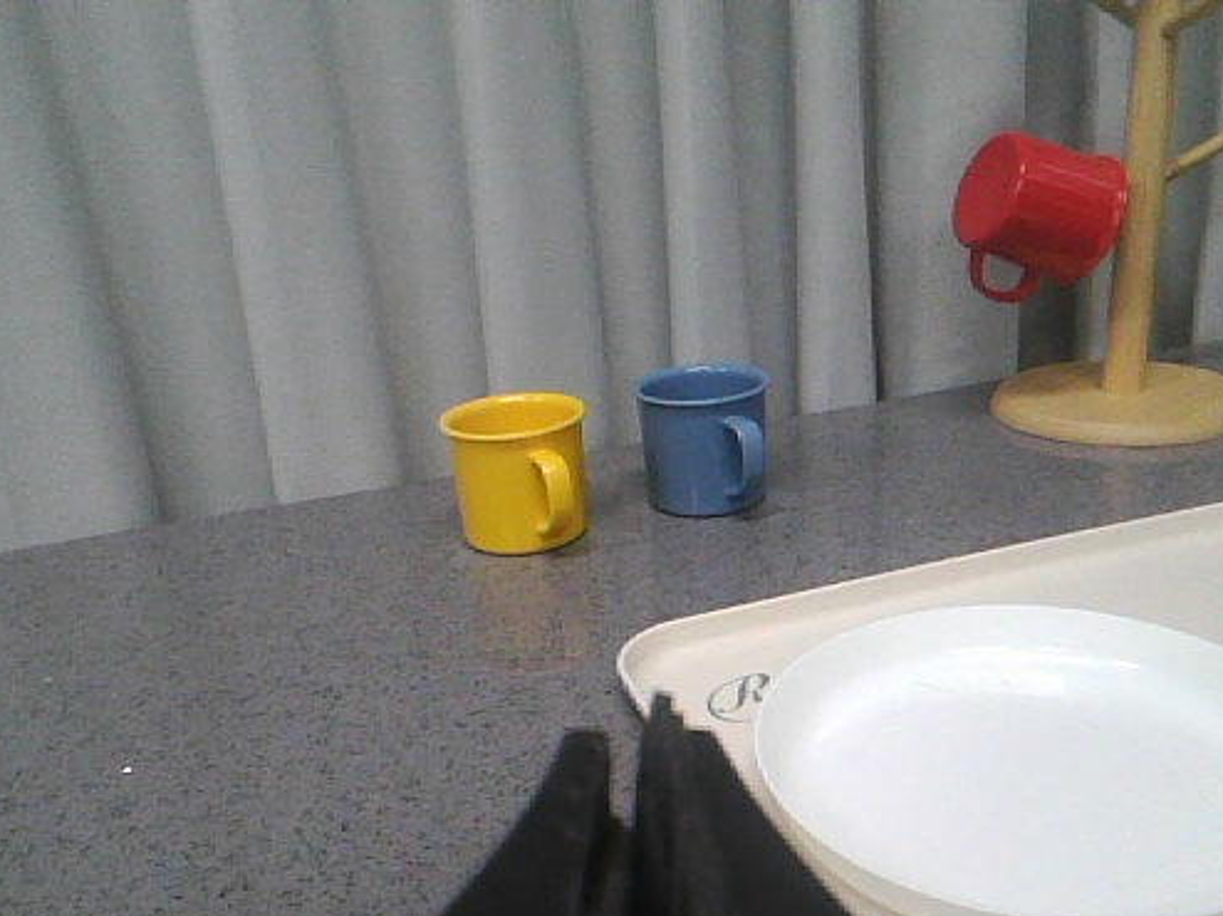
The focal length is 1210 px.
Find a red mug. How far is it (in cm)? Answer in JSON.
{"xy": [1043, 204], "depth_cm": 67.1}
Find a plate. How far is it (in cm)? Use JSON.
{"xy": [1058, 781], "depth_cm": 40.3}
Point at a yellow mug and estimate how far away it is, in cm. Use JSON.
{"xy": [513, 439], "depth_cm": 60.3}
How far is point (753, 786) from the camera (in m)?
0.415
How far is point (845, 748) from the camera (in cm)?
43.1
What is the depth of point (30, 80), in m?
0.632
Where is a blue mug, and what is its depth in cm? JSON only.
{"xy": [701, 409], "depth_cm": 63.5}
